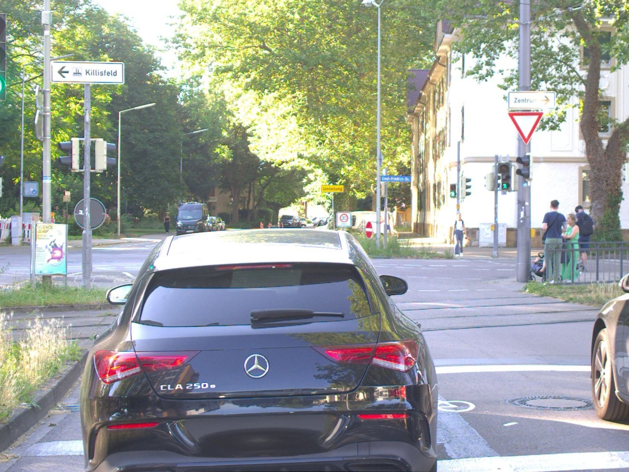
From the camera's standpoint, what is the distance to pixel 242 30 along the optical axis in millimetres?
66346

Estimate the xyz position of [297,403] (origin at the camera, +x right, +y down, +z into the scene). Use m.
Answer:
(-0.08, 0.74, 5.98)

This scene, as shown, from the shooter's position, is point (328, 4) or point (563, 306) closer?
point (563, 306)

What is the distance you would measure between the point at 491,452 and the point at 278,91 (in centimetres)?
5433

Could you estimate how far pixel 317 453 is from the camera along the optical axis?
592 cm

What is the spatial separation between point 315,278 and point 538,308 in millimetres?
16360

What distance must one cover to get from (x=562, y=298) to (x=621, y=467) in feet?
57.0

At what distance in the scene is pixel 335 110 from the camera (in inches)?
2434

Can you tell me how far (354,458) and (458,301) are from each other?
1872 centimetres

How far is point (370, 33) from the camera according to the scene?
6287 centimetres

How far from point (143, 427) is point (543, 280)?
21.9 m

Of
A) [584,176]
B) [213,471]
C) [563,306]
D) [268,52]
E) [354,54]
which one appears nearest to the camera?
[213,471]

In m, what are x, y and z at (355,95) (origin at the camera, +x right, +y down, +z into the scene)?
(1.88, -6.38, 61.74)

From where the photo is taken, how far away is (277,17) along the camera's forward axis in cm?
6185

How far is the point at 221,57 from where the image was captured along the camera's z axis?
69.0 metres

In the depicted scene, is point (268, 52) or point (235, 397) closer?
point (235, 397)

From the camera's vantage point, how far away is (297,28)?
203 feet

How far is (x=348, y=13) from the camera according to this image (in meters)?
70.0

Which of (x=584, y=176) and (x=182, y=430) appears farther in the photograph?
(x=584, y=176)

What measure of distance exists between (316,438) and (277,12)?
5635 centimetres

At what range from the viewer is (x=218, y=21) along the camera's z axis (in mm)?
64252

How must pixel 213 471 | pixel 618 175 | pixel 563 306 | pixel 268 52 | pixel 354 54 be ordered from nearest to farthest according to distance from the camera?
pixel 213 471
pixel 563 306
pixel 618 175
pixel 354 54
pixel 268 52

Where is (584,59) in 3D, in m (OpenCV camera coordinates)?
(9.54, -6.19, 47.59)
